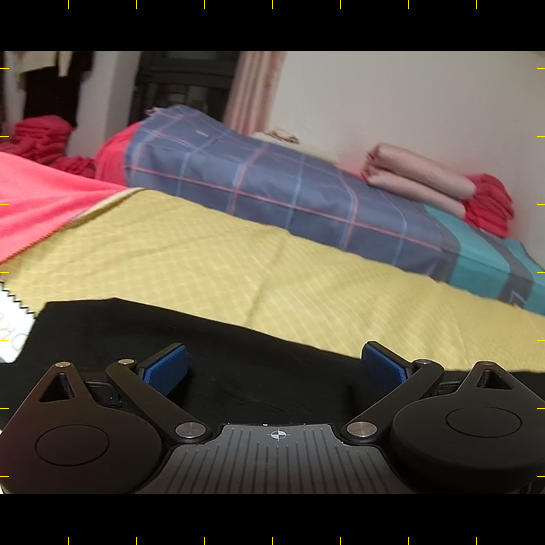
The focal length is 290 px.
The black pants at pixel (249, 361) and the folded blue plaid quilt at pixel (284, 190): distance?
64.8 centimetres
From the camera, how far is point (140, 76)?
140.3 centimetres
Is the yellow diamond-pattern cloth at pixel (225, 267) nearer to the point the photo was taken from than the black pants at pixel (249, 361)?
no
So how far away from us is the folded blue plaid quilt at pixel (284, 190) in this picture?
77.3 centimetres
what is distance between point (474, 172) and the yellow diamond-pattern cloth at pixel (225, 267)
152.7 centimetres
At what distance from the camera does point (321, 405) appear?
17.9 centimetres
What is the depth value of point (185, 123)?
89.4 centimetres
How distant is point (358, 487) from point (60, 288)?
25.9 centimetres
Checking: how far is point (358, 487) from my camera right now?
4.2 centimetres
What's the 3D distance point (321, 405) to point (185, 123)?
100.0 centimetres
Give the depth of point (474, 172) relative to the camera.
119.3 centimetres
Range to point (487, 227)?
110.7 centimetres
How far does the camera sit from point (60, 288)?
20.4 centimetres
